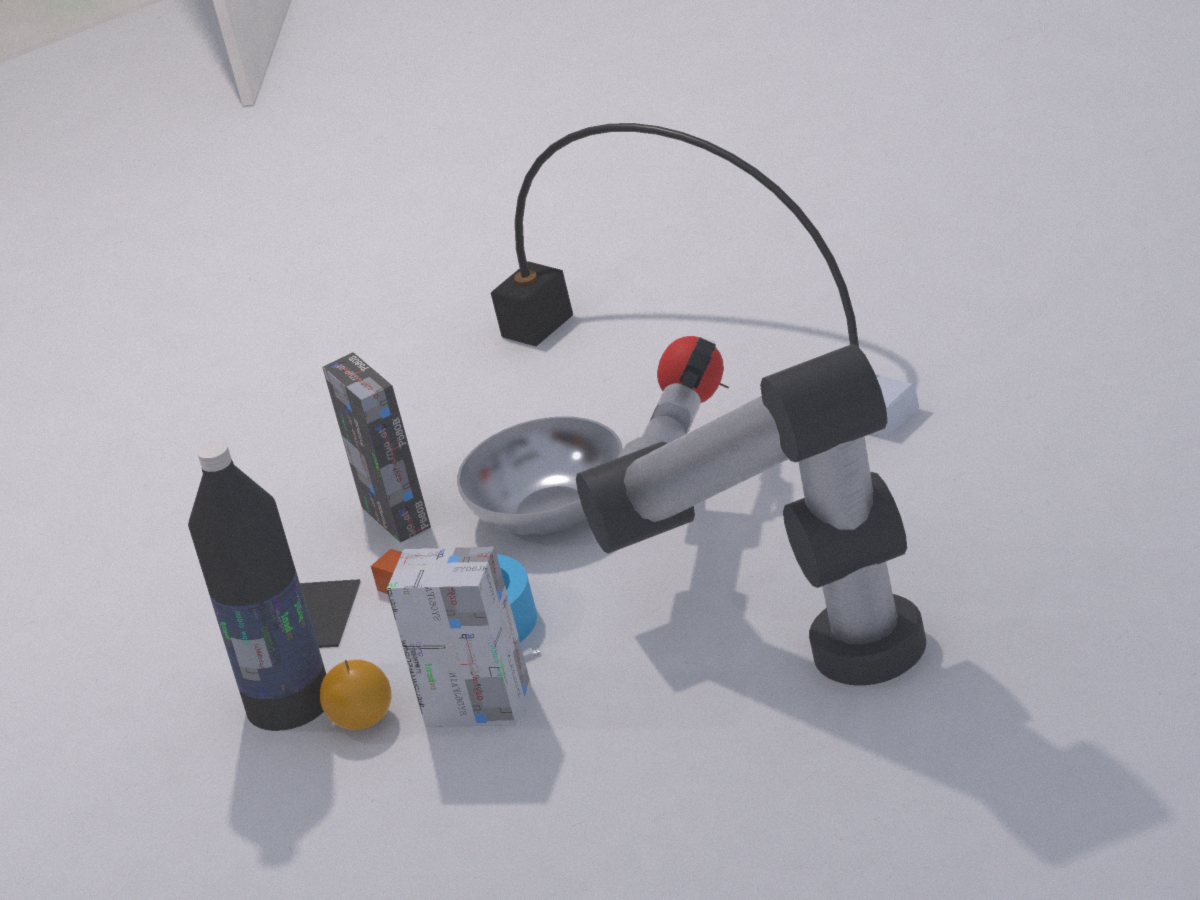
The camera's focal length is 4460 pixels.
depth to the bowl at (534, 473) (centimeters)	467
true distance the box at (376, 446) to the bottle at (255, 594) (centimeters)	31
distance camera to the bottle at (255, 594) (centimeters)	432
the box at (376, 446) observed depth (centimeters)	457
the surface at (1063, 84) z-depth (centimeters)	514
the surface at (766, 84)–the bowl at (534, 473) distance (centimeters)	80
